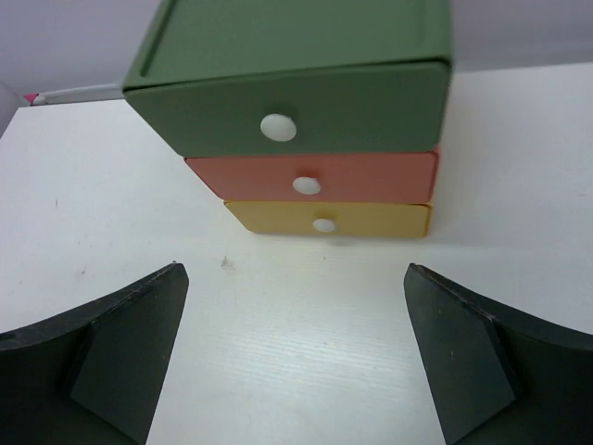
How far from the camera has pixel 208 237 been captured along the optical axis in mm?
418

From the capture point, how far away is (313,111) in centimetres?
21.3

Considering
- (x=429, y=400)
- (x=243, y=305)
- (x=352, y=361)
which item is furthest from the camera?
(x=243, y=305)

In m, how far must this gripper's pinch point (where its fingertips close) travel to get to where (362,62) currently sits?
0.111

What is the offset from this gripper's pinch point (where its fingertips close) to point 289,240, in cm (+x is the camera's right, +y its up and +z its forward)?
(-0.4, 0.0, 24.2)

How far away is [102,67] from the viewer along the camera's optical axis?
58.8cm

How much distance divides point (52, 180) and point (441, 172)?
0.534 metres

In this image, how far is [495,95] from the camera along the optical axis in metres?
0.410

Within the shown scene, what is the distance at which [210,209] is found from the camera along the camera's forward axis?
0.436 m

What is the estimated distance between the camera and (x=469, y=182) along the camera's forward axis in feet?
1.216

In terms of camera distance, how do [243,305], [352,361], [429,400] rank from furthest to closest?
[243,305], [352,361], [429,400]

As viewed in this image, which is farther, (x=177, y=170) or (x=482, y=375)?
(x=177, y=170)

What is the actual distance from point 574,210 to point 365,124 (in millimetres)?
252

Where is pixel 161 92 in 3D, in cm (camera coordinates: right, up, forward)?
(-8.0, 7.8, 22.0)

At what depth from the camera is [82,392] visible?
0.079 m

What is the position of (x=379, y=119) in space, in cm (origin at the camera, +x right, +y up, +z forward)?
(4.9, 5.8, 20.8)

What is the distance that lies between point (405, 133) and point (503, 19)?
0.328 meters

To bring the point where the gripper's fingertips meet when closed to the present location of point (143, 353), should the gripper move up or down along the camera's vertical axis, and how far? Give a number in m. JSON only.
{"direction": "down", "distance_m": 0.019}

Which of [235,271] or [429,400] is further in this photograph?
[235,271]

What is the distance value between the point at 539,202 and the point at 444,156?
10.1 centimetres

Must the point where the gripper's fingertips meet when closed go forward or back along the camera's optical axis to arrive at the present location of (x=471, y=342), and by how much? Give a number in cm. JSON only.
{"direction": "back", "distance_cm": 5.8}

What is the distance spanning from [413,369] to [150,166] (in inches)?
15.85

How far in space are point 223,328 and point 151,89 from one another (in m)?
0.238

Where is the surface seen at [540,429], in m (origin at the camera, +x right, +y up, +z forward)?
(0.047, -0.039, 0.068)

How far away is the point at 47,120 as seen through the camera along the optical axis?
605mm

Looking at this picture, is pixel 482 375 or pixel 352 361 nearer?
pixel 482 375

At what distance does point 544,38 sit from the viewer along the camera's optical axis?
43.4cm
